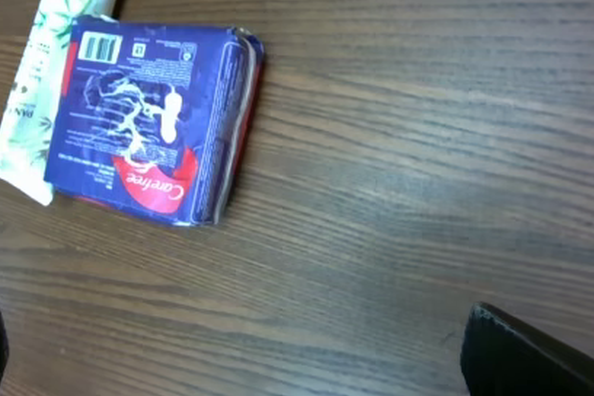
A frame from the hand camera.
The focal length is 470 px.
Prompt: Which way, left or right, should the blue packet located at column 159, row 82 be pushed, as seen from the camera, to bring it to the middle of the picture?
[A] right
[B] left
Response: A

Prompt: Should the camera swing right or left to bring the blue packet located at column 159, row 82 toward the centre of the view?
[A] left
[B] right
Response: A

